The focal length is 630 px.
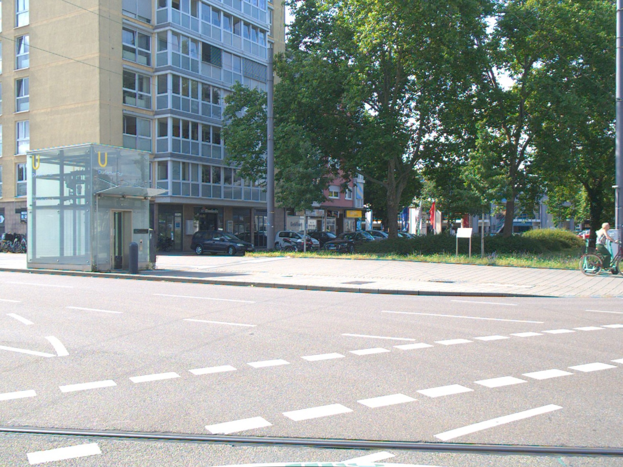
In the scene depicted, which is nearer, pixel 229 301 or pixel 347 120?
pixel 229 301

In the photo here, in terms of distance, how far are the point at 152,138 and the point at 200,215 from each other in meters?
6.85

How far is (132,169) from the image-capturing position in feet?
77.6

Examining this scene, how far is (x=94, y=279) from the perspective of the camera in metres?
20.2

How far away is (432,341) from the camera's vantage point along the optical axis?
8.43m

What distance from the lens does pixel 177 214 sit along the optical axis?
44.2m

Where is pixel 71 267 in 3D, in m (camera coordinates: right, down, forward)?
(-8.74, 1.18, 22.75)

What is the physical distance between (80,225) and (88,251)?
1024 millimetres

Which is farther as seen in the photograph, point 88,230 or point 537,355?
point 88,230

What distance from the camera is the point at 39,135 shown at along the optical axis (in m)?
41.6

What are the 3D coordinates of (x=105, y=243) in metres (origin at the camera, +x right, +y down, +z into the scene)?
(-7.43, 0.35, 22.60)

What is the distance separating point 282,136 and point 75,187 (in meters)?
16.0

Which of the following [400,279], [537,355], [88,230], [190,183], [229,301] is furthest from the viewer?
[190,183]

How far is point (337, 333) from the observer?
897 centimetres

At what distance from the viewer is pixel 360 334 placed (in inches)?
353

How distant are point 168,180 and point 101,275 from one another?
21.0 meters

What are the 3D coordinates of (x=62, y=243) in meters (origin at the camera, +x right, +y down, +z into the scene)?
(-9.18, 0.35, 23.01)

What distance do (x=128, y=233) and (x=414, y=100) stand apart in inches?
878

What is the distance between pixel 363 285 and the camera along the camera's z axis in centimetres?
1686

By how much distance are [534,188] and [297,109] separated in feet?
61.1

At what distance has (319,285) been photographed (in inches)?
683

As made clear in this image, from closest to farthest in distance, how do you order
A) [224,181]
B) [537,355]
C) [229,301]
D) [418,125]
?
1. [537,355]
2. [229,301]
3. [418,125]
4. [224,181]

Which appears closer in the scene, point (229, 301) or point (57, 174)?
point (229, 301)
